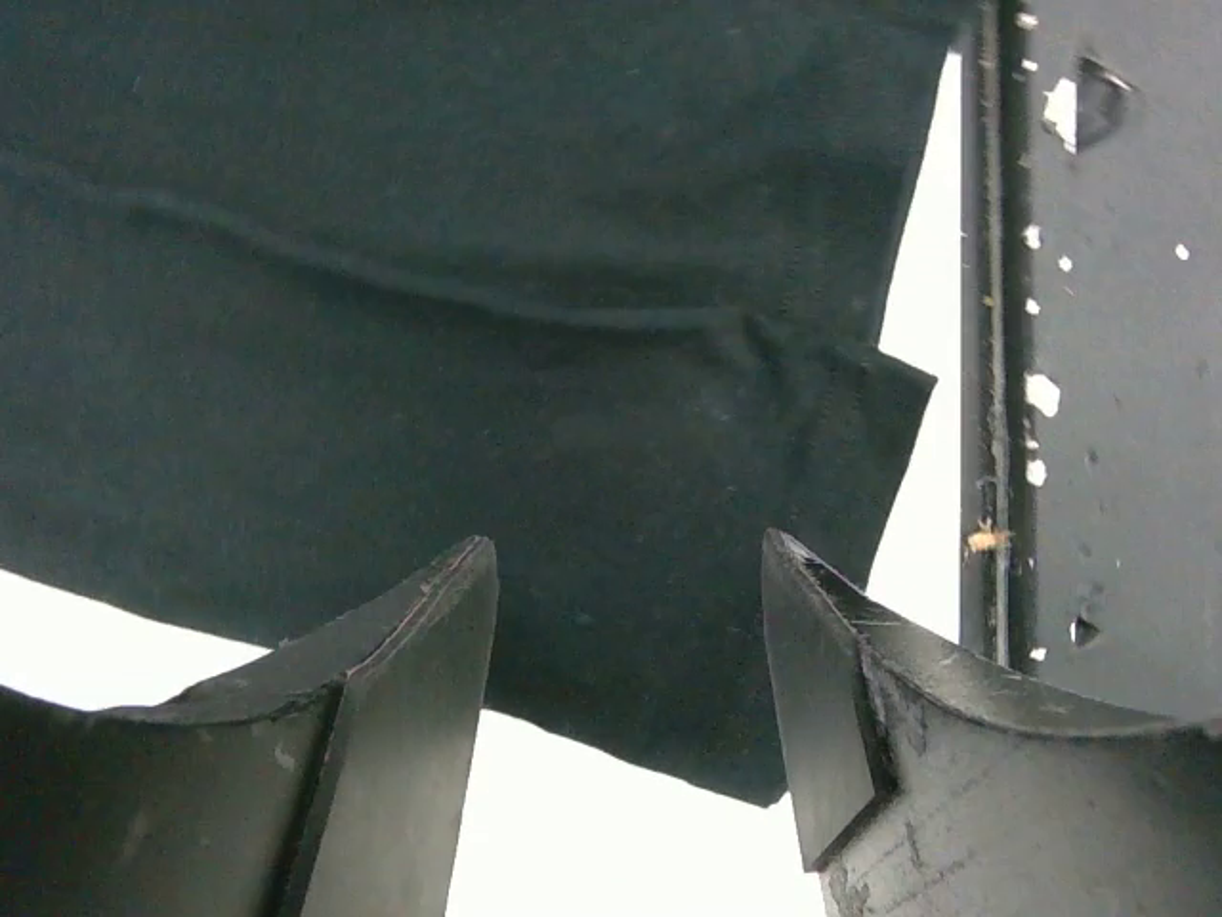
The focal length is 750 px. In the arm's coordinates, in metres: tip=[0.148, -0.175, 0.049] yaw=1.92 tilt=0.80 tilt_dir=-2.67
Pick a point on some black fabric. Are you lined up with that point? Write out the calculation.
Black fabric: at (379, 285)
Where the gripper would land if it went straight down: (644, 528)
Offset right in the image ≈ -0.064 m
Offset up in the image ≈ 0.060 m
Image right, in the arm's axes = (cos(yaw), sin(yaw)) = (cos(1.92), sin(1.92)) = (-0.342, 0.940)
Image up, in the arm's axes = (-sin(yaw), cos(yaw)) = (-0.940, -0.342)
Move = offset right × image right + offset up × image up = -0.064 × (-0.342, 0.940) + 0.060 × (-0.940, -0.342) = (-0.035, -0.081) m
New position = tip + move = (0.148, -0.175) + (-0.035, -0.081) = (0.113, -0.256) m
Distance to move = √((-0.035)² + (-0.081)²) = 0.088 m
Lined up (within 0.02 m)? 0.088 ≥ 0.02, so no
